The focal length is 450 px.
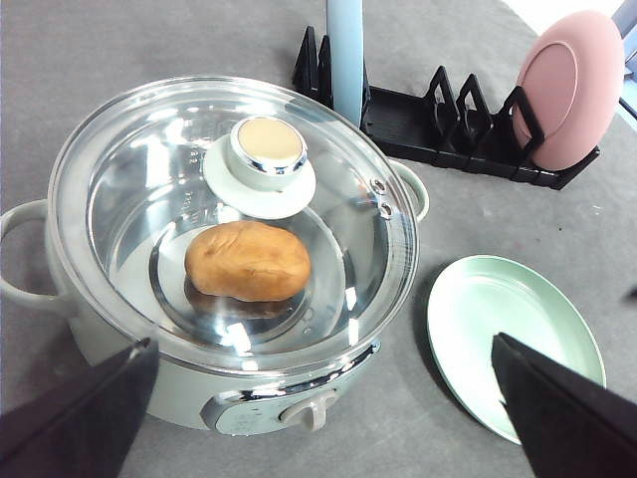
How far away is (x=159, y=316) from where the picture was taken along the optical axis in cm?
35.8

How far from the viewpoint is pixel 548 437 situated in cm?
8.9

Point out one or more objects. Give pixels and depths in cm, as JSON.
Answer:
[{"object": "potato", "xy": [249, 261], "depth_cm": 33.0}]

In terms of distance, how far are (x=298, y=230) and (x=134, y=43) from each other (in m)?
0.352

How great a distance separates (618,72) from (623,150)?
36.3 centimetres

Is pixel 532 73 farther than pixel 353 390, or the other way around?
pixel 532 73

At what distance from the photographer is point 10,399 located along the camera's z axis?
32.1 cm

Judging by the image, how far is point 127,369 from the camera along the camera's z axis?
0.298 ft

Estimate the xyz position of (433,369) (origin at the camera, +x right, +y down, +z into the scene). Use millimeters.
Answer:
(100, 129, 442)

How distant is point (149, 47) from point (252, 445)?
487 mm

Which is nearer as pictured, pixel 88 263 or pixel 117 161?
pixel 88 263

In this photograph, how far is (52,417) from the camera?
0.073m

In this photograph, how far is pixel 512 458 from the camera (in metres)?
0.415

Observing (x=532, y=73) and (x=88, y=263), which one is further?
(x=532, y=73)

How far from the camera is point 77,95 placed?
0.493 m

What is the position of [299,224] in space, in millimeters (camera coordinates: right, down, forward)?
(-30, -13, 423)

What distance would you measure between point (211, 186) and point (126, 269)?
5.37 inches

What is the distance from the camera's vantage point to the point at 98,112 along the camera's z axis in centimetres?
30.5
